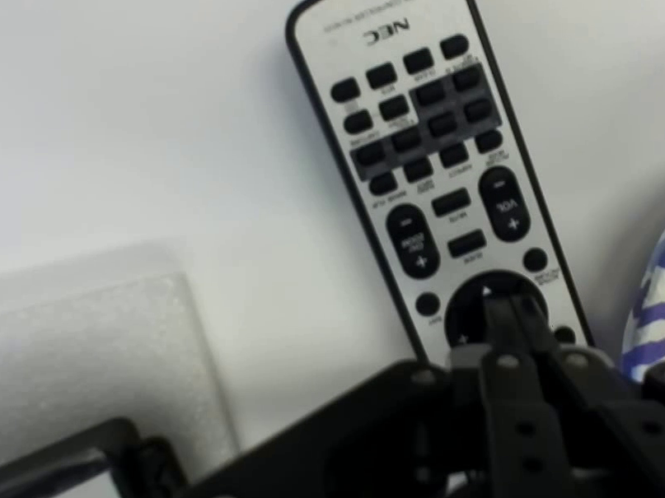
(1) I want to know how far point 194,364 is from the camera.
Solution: 18.9 cm
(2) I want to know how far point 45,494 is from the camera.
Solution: 15.7 cm
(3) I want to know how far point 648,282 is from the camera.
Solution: 16.3 cm
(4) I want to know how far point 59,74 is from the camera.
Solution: 18.3 cm
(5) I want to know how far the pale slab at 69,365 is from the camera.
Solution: 19.1 cm
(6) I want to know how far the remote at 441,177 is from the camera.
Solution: 16.9 cm
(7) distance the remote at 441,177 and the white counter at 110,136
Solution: 9.7 cm
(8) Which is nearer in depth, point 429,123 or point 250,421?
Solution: Point 429,123
